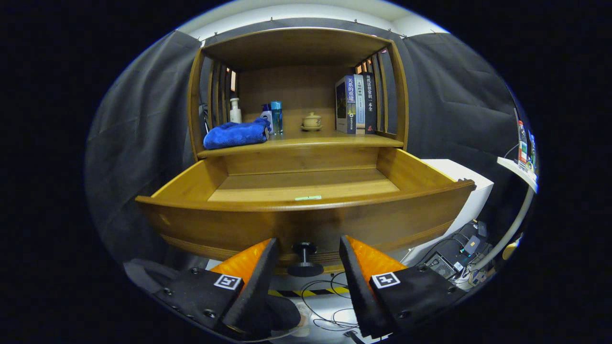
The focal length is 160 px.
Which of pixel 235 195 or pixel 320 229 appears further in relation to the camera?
pixel 235 195

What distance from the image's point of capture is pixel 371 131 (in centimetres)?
50.9

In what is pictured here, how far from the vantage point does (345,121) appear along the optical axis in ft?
1.67

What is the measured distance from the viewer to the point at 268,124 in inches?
19.29

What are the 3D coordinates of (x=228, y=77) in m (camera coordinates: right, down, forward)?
(-0.324, -0.458, 0.426)

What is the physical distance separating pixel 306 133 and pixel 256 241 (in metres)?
0.50

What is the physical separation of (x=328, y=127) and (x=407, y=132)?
40.6 cm

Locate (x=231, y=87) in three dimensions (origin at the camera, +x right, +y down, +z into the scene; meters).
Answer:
(-0.323, -0.428, 0.473)

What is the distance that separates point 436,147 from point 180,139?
80.06 inches

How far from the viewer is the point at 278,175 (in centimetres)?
48.9

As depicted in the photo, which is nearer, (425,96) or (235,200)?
(235,200)

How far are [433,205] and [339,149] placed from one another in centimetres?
35.5

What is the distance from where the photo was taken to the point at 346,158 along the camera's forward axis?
1.611 ft

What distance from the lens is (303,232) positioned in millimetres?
155

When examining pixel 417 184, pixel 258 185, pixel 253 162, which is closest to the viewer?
pixel 417 184

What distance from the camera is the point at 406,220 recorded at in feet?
0.53

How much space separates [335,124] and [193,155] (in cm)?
59.4

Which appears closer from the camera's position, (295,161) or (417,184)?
(417,184)

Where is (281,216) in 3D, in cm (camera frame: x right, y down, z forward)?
(-2.7, 4.1, 14.3)

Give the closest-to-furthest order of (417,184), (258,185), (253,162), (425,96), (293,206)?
1. (293,206)
2. (417,184)
3. (258,185)
4. (253,162)
5. (425,96)

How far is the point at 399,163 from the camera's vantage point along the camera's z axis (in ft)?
1.16

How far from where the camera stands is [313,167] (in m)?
0.50

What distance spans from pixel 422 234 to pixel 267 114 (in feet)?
2.11
